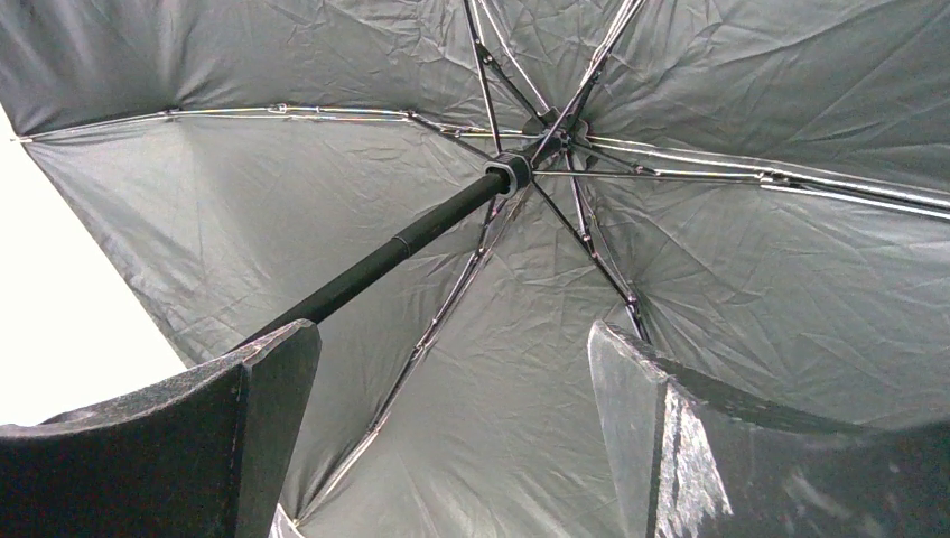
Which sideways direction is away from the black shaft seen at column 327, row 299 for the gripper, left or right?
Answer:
right
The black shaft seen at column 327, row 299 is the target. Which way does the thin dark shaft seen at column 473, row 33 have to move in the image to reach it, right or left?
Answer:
left
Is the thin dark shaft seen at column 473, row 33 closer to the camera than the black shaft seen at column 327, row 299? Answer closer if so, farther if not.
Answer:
farther
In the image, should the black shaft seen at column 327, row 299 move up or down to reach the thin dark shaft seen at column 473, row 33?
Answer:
up
